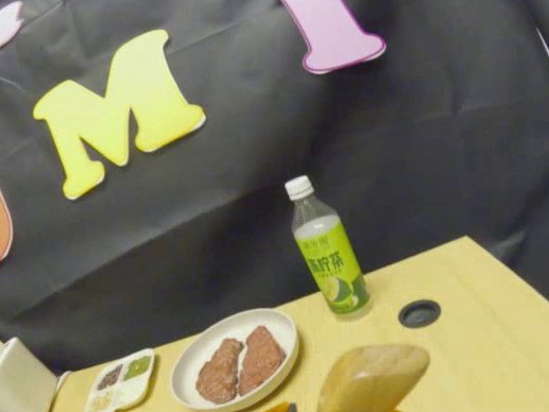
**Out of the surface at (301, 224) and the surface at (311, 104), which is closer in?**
the surface at (301, 224)

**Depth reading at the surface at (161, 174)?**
about 64.4 centimetres

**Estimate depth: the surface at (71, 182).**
about 65.2 centimetres

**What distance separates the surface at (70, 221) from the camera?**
about 66.0 centimetres

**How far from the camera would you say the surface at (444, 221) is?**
about 63.4 centimetres

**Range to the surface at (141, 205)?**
about 65.3 centimetres

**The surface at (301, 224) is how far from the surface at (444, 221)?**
about 38.4 centimetres

